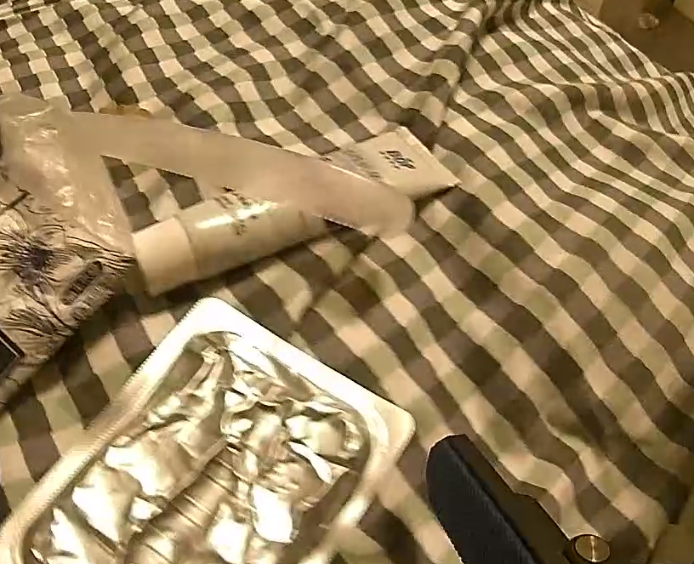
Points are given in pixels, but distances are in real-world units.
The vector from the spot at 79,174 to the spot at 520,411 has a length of 14.3cm.
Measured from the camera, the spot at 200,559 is 10.5cm away.
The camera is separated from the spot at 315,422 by 12.7cm.
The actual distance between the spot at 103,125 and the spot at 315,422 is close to 13.8cm.
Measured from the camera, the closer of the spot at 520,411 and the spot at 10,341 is the spot at 10,341.
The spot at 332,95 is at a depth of 20.6cm.
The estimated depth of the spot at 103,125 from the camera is 17.9cm.
